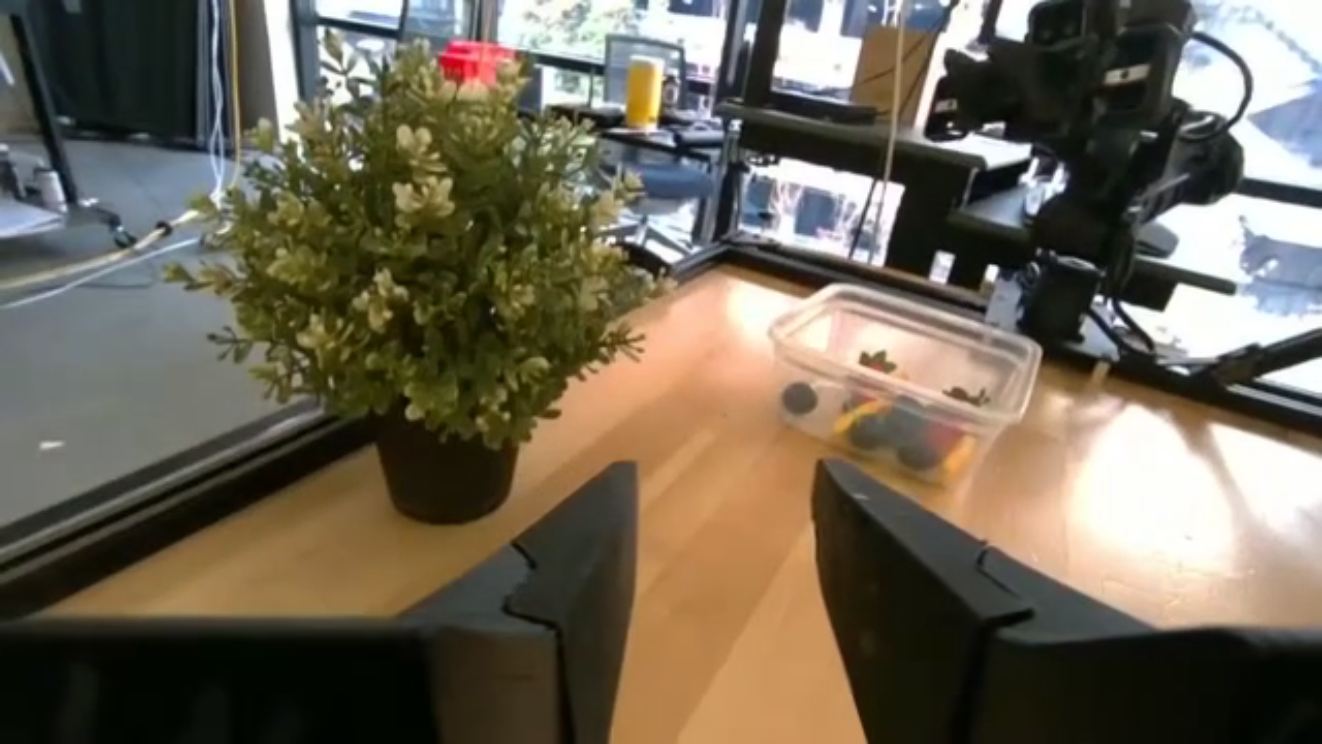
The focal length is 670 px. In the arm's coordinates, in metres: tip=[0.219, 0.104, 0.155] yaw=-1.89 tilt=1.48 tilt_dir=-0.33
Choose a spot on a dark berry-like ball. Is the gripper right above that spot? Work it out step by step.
Dark berry-like ball: pixel (796, 395)
Where the gripper would land: below the picture
Error right in the picture: about 0.101 m
Error up in the picture: about 0.328 m
Picture right, in the arm's axes = (cos(yaw), sin(yaw)) = (cos(-1.89), sin(-1.89)) = (-0.314, -0.949)
Picture up, in the arm's axes = (-sin(yaw), cos(yaw)) = (0.949, -0.314)
Move = error right * picture right + error up * picture up = 0.101 * (-0.314, -0.949) + 0.328 * (0.949, -0.314) = (0.280, -0.199) m
Target = tip + move = (0.219, 0.104) + (0.280, -0.199) = (0.499, -0.095) m
Distance to move = sqrt(0.280^2 + (-0.199)^2) = 0.344 m
Lined up (within 0.02 m)? 0.344 >= 0.02, so no
